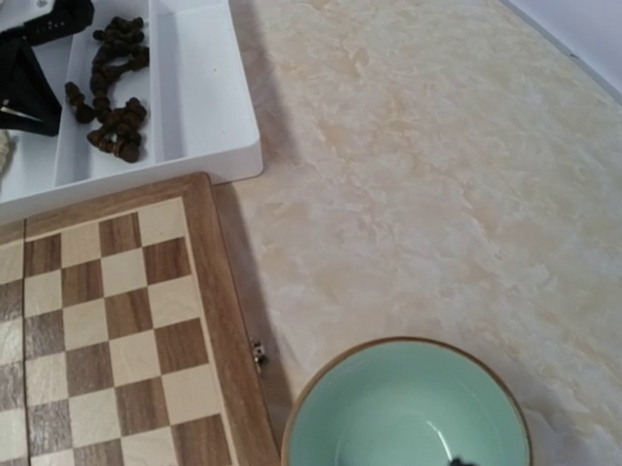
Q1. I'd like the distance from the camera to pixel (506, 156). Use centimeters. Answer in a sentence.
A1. Measured from the camera, pixel (506, 156) is 39.2 centimeters away.

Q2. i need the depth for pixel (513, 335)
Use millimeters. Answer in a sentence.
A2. Looking through the camera, pixel (513, 335) is about 311 millimeters away.

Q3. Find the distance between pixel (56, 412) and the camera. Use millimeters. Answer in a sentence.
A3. Pixel (56, 412) is at a depth of 267 millimeters.

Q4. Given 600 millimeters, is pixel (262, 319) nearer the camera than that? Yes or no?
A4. yes

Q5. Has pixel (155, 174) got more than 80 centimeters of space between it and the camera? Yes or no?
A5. no

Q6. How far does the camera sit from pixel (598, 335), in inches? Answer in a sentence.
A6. The distance between the lens and pixel (598, 335) is 12.1 inches.

